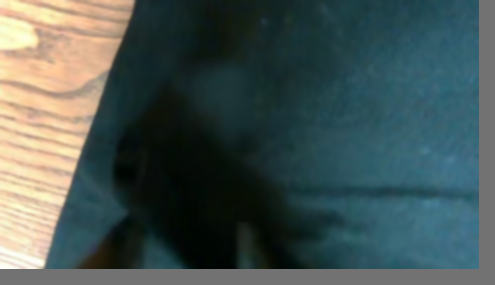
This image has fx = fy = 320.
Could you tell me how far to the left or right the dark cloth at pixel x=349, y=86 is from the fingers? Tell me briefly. Probably 5.2 centimetres right.
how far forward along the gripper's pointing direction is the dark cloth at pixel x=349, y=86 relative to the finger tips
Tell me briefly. Around 2.7 centimetres forward.
